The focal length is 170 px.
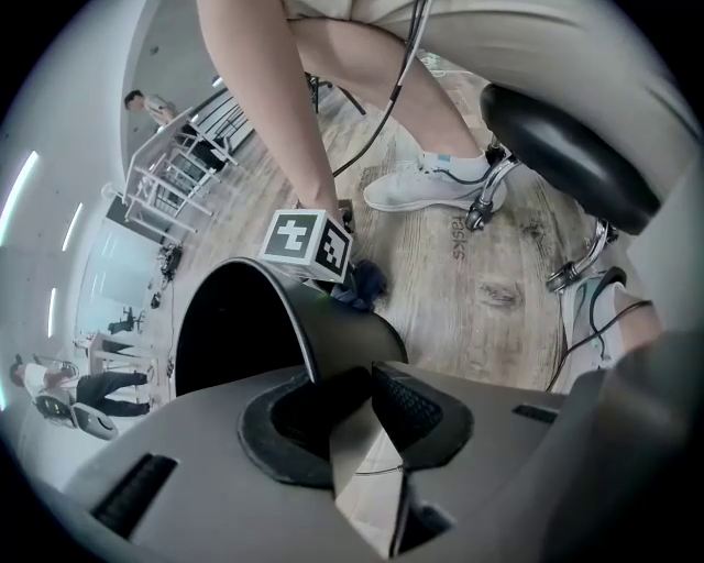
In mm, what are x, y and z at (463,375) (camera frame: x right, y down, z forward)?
(185, 158, 225)

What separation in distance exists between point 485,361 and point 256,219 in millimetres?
892

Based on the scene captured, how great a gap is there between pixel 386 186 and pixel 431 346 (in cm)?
34.6

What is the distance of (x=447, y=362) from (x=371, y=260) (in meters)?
0.251

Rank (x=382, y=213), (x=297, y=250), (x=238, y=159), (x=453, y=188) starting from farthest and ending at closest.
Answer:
(x=238, y=159) → (x=382, y=213) → (x=453, y=188) → (x=297, y=250)

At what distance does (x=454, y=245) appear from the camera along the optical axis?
0.297m

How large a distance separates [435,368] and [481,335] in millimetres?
97

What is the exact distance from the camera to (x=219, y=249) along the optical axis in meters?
0.765

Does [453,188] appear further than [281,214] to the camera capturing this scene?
Yes

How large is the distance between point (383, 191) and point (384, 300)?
24.6 cm

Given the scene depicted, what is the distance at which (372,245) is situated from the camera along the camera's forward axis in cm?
37.3

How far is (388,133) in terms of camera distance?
49.6cm

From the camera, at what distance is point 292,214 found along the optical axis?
0.557 ft

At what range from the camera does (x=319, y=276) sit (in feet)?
0.639

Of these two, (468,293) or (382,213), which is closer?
(468,293)

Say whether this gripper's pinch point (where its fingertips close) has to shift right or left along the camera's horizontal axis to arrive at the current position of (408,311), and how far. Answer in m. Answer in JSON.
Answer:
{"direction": "right", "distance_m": 0.096}

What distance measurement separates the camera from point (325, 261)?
0.571 feet

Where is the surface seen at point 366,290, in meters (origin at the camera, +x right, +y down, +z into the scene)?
(0.027, 0.018, 0.311)

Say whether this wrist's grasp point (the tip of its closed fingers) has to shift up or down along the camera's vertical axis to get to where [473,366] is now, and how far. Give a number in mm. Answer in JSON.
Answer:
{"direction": "down", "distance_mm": 89}

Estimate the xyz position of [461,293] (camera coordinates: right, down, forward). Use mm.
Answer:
(196, 21, 268)

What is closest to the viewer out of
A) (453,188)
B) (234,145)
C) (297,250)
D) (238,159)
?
(297,250)

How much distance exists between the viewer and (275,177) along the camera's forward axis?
741 mm

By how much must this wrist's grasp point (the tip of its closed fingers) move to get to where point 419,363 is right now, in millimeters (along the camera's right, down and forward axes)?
(109, 90, 152)

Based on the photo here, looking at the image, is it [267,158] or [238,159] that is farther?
[238,159]

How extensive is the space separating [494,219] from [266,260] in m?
0.419

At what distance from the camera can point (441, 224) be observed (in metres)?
0.320

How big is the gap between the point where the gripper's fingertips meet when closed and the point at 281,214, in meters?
0.169
